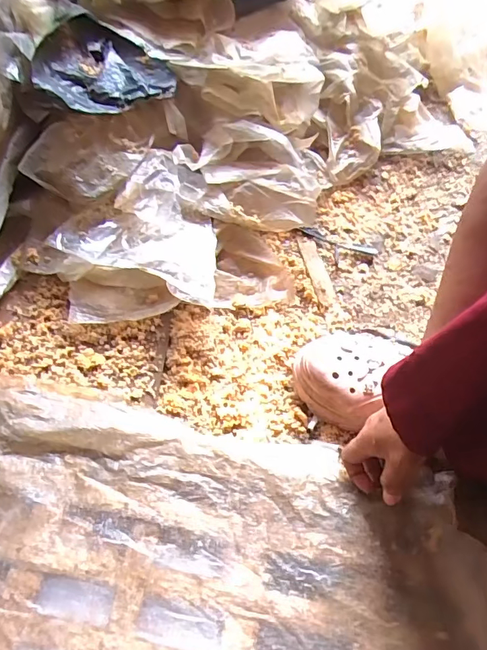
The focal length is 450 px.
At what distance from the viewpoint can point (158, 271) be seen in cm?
54.3

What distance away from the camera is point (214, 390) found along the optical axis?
55.0 cm

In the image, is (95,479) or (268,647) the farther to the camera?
(95,479)

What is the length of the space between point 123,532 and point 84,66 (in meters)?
0.59

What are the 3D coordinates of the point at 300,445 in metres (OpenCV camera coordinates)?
(0.065, 0.137, 0.508)

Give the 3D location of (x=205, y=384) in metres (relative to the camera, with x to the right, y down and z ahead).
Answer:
(-0.047, 0.073, 0.555)

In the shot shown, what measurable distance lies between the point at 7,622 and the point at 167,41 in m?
0.74

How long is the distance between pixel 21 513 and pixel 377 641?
35.2 centimetres

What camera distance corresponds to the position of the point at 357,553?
1.396 feet

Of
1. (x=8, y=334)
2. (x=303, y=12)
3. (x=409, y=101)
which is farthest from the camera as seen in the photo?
(x=303, y=12)

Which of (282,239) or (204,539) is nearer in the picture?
(204,539)

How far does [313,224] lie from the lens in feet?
2.42

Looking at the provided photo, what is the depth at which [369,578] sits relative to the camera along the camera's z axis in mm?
415

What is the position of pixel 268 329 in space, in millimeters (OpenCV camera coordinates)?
(34, 6, 613)

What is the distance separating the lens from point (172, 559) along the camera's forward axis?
1.388 feet

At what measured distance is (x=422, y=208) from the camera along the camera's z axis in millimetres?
751

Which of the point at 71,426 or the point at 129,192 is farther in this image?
the point at 129,192

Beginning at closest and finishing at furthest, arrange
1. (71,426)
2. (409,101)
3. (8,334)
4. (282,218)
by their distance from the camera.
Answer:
(71,426) < (8,334) < (282,218) < (409,101)

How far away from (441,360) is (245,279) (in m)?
0.38

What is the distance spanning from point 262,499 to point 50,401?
0.850 ft

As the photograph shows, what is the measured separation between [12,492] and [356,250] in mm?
555

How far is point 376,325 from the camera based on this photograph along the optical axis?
623 mm

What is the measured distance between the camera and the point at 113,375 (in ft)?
1.77
